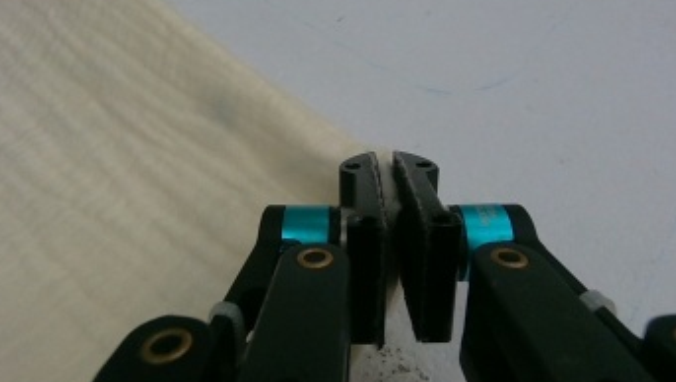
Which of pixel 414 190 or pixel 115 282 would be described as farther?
pixel 115 282

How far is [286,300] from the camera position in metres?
0.06

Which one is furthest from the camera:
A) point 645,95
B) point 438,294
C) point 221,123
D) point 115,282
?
point 645,95

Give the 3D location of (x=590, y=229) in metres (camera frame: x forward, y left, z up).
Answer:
(0.133, -0.079, -0.012)

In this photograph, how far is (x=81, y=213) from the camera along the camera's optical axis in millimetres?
132

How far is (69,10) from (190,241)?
133 millimetres

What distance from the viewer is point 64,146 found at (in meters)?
0.15

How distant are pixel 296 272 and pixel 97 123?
0.12m

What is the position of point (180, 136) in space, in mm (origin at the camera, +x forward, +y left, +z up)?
(142, 53, 18)

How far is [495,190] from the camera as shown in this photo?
140 millimetres

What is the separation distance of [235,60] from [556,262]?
5.22 inches

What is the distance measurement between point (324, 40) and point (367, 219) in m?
0.12

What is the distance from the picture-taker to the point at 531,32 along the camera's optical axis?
184mm

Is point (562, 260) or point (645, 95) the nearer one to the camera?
point (562, 260)

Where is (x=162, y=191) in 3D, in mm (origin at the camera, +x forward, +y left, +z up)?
(137, 56, 0)

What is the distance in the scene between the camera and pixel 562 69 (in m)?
0.17

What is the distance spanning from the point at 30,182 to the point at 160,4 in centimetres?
9.3

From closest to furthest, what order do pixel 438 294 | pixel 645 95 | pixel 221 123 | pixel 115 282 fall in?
1. pixel 438 294
2. pixel 115 282
3. pixel 221 123
4. pixel 645 95

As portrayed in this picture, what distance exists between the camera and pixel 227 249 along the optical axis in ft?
0.41

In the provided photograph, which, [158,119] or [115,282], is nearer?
[115,282]

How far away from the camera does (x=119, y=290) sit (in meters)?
0.12

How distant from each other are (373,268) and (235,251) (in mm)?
58

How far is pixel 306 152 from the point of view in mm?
130
